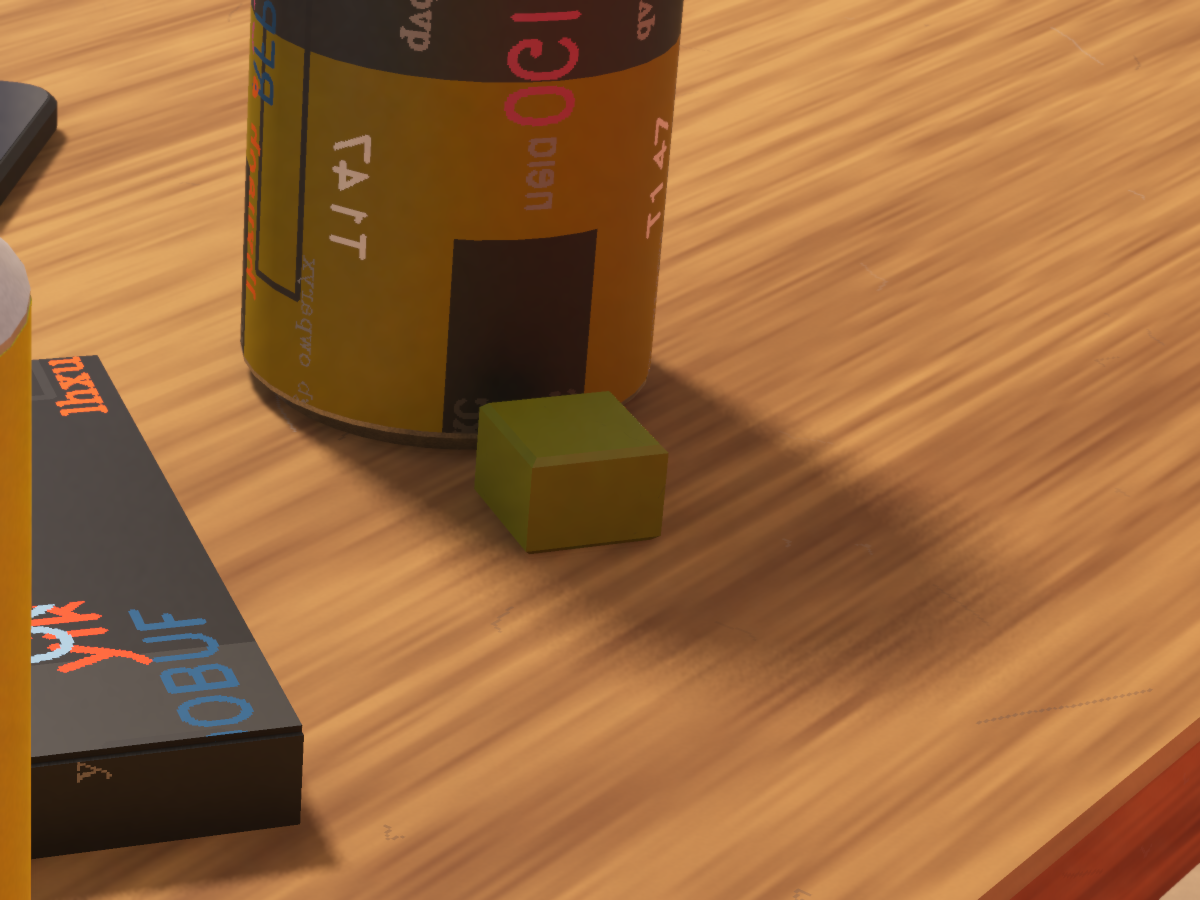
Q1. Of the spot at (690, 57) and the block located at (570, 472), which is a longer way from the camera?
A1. spot at (690, 57)

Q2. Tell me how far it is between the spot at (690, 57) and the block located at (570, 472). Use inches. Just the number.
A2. 10.4

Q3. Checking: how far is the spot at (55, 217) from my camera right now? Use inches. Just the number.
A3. 25.0

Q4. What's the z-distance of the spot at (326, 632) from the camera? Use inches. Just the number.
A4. 19.3

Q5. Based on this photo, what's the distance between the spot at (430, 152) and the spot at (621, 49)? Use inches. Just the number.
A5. 1.4

